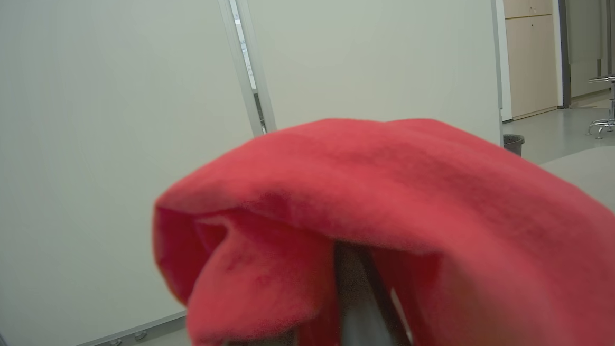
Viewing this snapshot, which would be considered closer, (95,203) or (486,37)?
(95,203)

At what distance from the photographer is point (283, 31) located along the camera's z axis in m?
0.825

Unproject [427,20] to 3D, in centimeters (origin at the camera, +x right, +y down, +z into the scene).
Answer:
(44.8, -56.9, 94.0)

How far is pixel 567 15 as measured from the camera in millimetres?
2816

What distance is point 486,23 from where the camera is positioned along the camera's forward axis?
1.004 metres

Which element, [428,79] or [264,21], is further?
[428,79]

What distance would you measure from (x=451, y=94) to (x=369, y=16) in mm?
446

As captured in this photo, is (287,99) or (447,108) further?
(447,108)

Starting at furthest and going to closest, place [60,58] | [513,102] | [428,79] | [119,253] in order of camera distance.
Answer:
[513,102] → [428,79] → [119,253] → [60,58]

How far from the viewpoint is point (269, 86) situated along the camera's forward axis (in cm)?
84.5

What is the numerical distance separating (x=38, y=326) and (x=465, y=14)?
1856 millimetres

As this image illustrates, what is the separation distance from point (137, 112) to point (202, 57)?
0.256m

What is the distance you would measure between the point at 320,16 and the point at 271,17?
0.164 metres

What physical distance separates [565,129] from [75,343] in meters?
3.706

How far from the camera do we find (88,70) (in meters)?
0.711

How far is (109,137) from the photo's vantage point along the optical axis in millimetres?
755

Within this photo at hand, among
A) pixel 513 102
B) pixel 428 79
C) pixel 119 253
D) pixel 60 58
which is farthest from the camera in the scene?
pixel 513 102

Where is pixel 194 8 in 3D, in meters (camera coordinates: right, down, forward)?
(-0.339, -0.494, 0.754)

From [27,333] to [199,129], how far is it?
86.0cm

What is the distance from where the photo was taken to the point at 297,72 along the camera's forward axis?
2.817 ft

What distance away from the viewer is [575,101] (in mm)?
3080

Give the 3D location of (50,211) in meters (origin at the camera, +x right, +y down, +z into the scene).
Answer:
(-0.764, 0.115, 0.742)

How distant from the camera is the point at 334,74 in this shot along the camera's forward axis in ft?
2.919
